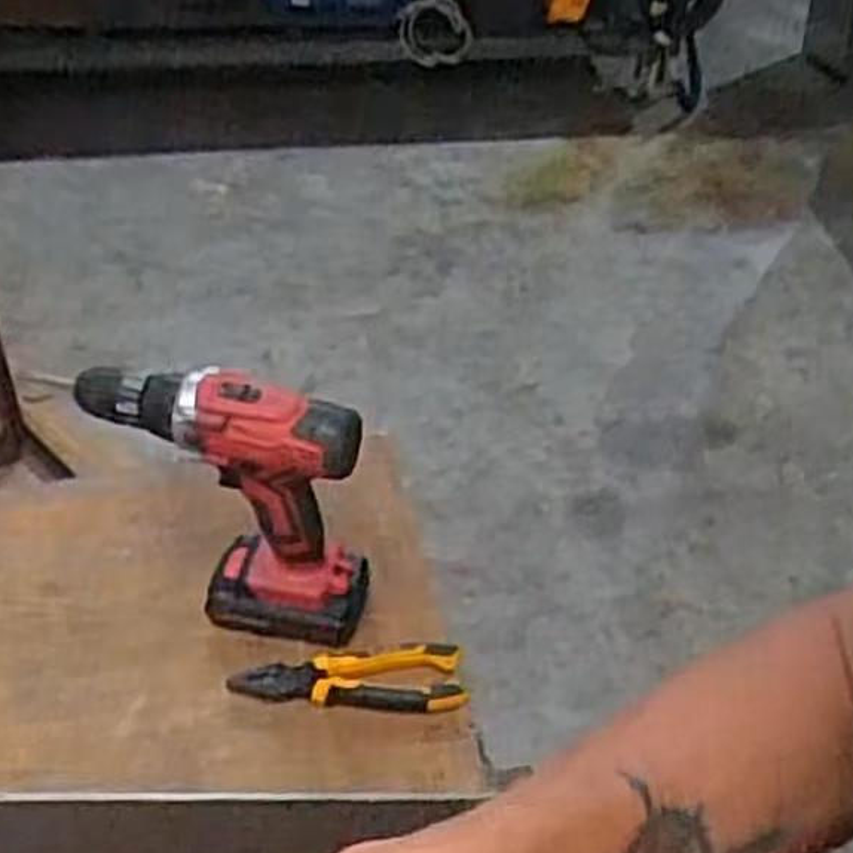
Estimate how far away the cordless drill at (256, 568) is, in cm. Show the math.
Opposite edges: (85, 412), (357, 412)
Real size ≈ 18.9 cm
Apparent size = 357 − 85 = 272 px
Focal length ≈ 1180 px
Distance from the camera = focal length × real size / apparent size = 1180 × 18.9 / 272 = 82.0 cm
